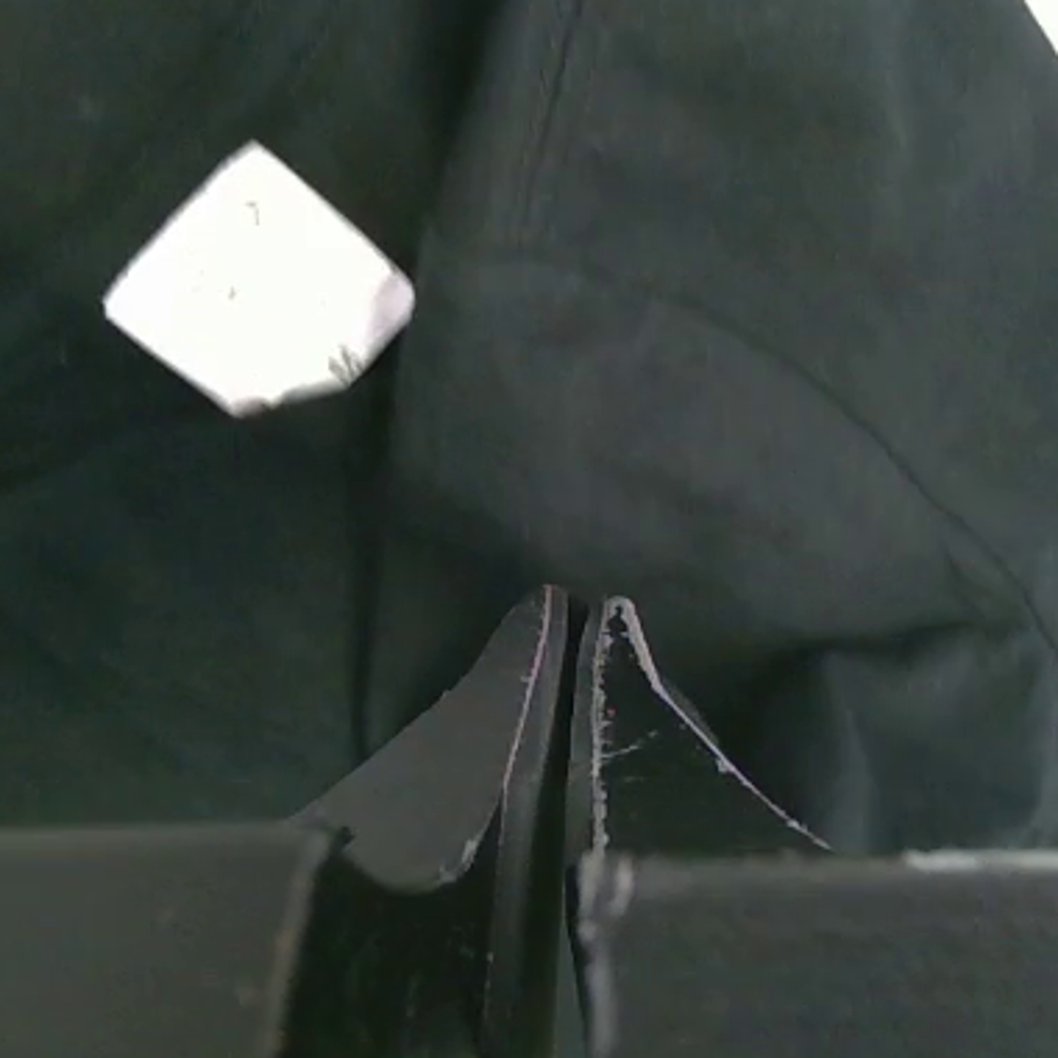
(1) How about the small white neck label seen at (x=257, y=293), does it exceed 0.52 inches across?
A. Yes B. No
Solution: A.
